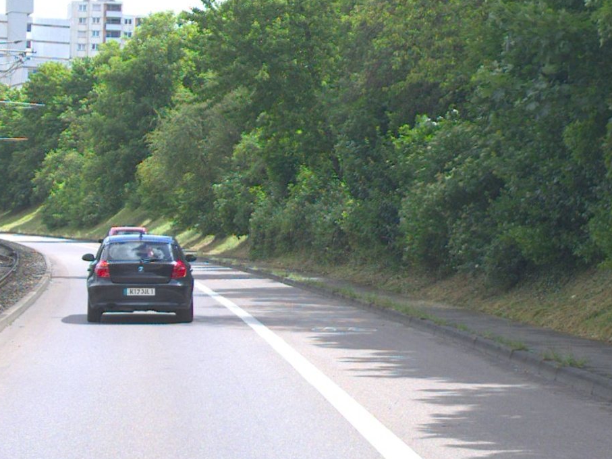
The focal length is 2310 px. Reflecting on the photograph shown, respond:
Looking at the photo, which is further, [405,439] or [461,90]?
[461,90]

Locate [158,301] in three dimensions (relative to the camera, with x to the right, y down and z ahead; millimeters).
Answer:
(-2278, 1110, 35792)

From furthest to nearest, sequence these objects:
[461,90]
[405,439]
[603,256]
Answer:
1. [461,90]
2. [603,256]
3. [405,439]

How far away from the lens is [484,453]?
16.3m

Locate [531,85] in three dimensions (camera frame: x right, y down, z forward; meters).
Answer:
(3.79, -2.41, 39.17)

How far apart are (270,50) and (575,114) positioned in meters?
32.7

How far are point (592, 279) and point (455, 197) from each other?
4.60 m

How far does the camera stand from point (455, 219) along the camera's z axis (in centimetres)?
4299

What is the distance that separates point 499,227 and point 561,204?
3634mm

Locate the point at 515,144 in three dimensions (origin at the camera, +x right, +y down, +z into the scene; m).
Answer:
(3.58, -1.44, 39.67)

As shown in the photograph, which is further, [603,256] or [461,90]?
[461,90]

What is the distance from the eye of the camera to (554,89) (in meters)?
33.5

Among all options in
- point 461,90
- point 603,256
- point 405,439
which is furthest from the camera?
point 461,90

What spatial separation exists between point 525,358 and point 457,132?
2014 cm

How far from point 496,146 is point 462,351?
12895 millimetres

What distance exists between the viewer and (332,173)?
73136 millimetres

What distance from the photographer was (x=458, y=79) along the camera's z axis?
45.4 metres

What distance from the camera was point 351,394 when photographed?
22.0m

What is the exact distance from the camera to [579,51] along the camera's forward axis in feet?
109

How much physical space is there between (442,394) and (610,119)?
39.2 ft

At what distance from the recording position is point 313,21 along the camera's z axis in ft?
228

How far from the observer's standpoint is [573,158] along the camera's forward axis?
37.4 meters
